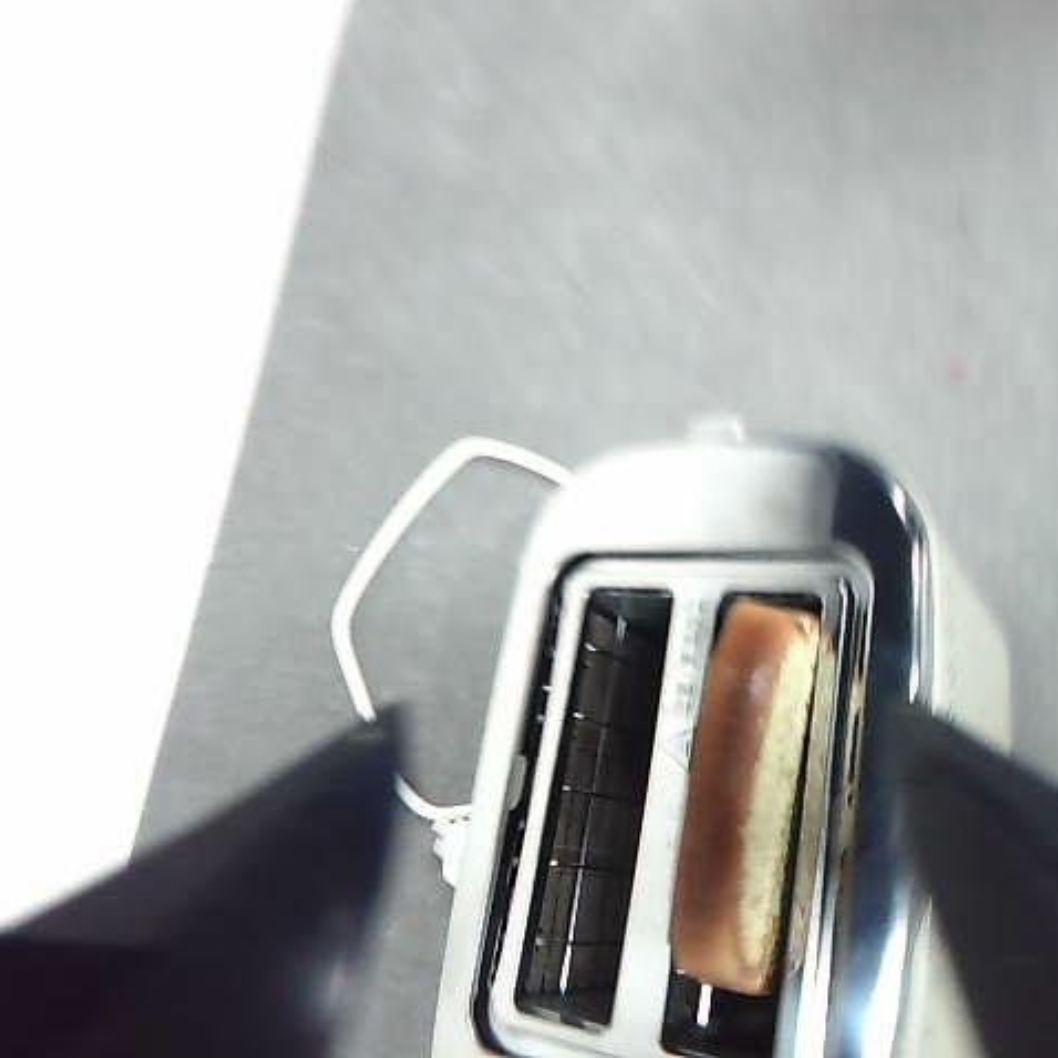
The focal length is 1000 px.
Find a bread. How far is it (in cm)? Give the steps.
Pixel: (747, 760)
Edges: (718, 985), (767, 603)
Span in the image = √((767 − 718)² + (985 − 603)²) = 385 px
True span ≈ 10.4 cm
Depth = focal length × true span ÷ span in the image = 1000 × 10.4 ÷ 385 = 27.0 cm
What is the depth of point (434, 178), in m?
0.74
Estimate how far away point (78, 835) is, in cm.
63.4
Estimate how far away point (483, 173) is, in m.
0.72
